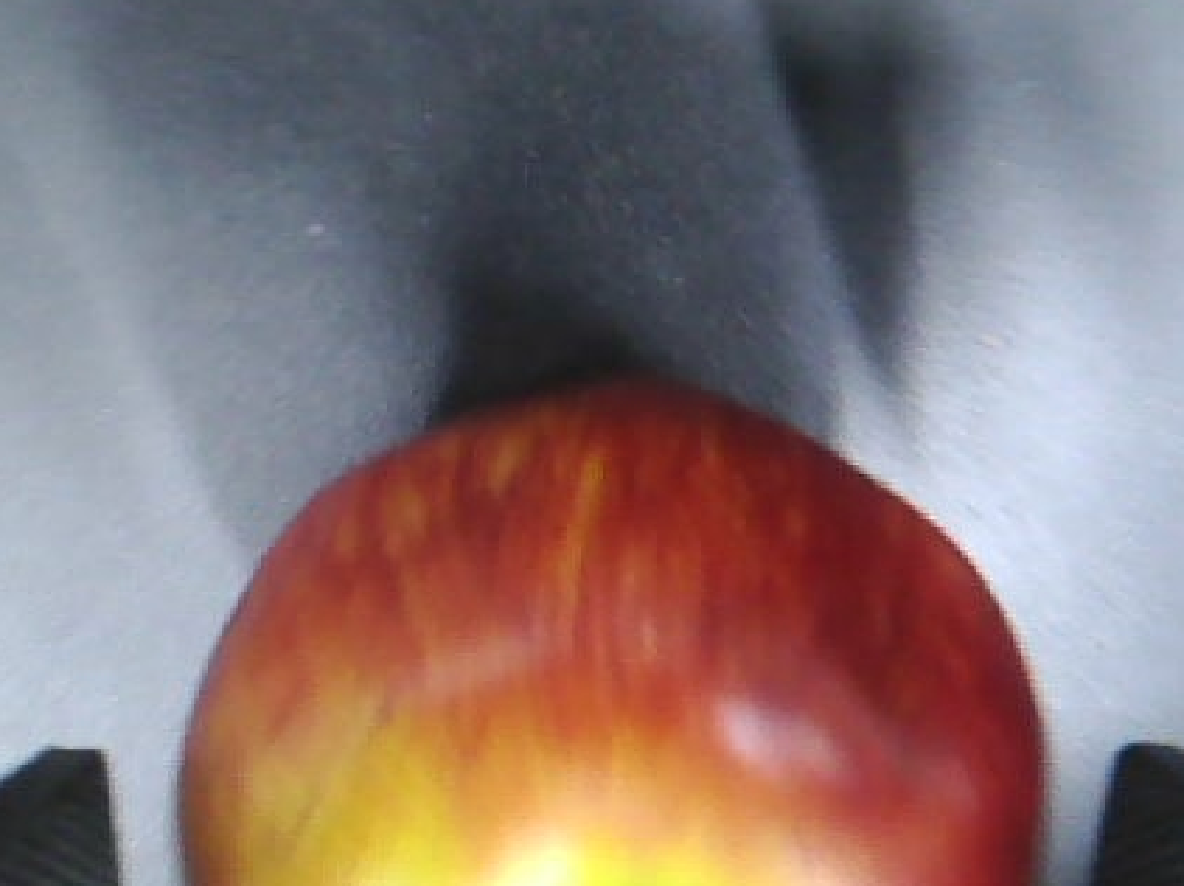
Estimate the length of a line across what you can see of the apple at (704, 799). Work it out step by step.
Physical size ≈ 6.3 cm
Edges: (180, 799), (1039, 799)
Size in pixels = 1039 − 180 = 859 px
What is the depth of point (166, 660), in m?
0.167
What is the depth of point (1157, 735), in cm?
17.5
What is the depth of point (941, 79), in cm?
13.5
